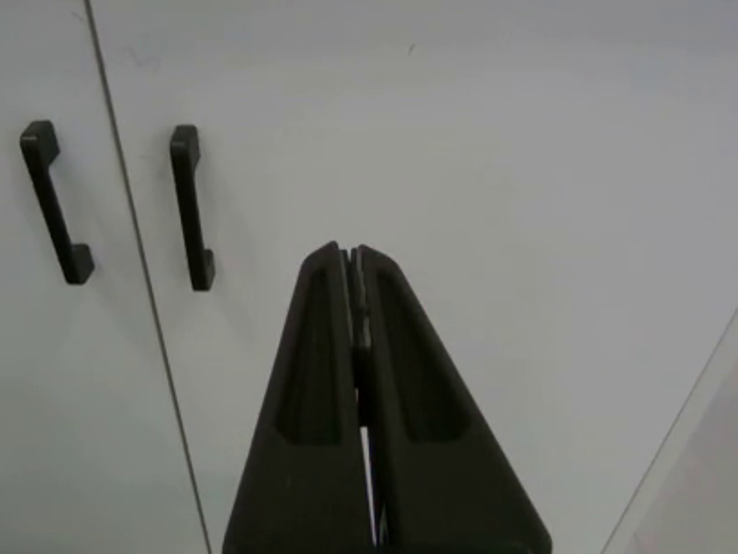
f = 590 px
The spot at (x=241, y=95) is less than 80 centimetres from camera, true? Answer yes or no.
yes
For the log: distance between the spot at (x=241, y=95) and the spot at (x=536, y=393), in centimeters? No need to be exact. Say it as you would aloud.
thirty-two centimetres
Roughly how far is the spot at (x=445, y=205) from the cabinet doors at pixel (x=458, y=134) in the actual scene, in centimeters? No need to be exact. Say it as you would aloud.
five centimetres
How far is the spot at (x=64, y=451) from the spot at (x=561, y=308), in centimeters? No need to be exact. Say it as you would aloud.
forty-four centimetres
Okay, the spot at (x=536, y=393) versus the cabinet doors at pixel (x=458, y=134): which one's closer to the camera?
the cabinet doors at pixel (x=458, y=134)
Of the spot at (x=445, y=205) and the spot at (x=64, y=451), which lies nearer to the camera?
the spot at (x=445, y=205)
